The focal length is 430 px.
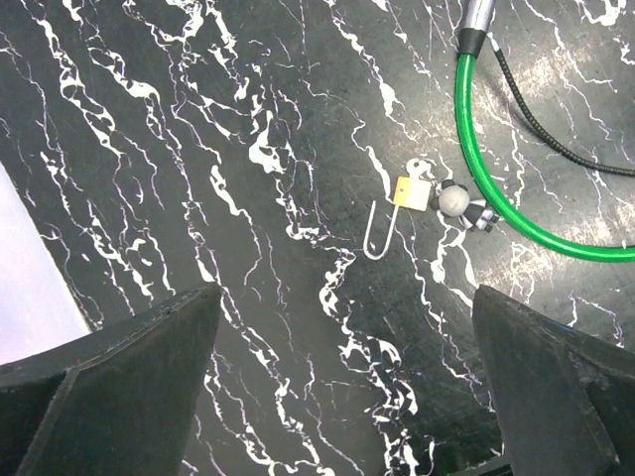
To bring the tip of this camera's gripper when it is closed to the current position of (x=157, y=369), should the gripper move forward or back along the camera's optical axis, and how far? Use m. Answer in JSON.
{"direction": "back", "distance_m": 0.043}

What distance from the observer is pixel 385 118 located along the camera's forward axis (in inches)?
15.01

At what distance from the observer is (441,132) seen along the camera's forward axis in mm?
372

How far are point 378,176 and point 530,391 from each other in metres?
0.30

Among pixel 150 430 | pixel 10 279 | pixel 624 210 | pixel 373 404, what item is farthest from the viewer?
pixel 10 279

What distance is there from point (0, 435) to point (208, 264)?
378 millimetres

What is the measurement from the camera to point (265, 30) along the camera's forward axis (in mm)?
397

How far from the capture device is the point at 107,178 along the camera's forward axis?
0.45 metres

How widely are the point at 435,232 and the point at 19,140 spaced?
434mm

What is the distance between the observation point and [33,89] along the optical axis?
456 millimetres

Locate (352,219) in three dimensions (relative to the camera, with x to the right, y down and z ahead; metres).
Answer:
(0.033, -0.017, 0.397)

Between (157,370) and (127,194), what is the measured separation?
0.38 m

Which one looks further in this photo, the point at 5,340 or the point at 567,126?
the point at 5,340

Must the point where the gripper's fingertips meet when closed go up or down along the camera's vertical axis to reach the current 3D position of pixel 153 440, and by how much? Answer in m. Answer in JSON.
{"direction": "down", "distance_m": 0.029}

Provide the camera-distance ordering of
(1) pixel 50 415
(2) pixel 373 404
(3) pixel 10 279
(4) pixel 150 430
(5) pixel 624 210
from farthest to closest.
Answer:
1. (3) pixel 10 279
2. (2) pixel 373 404
3. (5) pixel 624 210
4. (4) pixel 150 430
5. (1) pixel 50 415

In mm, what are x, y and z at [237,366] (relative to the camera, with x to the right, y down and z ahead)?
(-80, 130, 438)

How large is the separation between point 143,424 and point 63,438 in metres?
0.03

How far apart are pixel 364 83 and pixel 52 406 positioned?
1.190ft

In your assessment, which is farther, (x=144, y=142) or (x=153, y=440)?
(x=144, y=142)

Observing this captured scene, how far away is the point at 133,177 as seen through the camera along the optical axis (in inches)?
17.37

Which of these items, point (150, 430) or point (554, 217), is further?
point (554, 217)

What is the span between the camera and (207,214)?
16.86 inches

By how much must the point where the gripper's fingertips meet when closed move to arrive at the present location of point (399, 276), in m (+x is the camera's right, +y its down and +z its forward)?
(0.067, 0.016, 0.244)

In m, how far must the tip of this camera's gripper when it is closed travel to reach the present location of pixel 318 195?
0.26

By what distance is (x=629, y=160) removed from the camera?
339 millimetres

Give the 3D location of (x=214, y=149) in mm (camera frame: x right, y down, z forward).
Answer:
(-97, -85, 419)

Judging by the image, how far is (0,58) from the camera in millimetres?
460
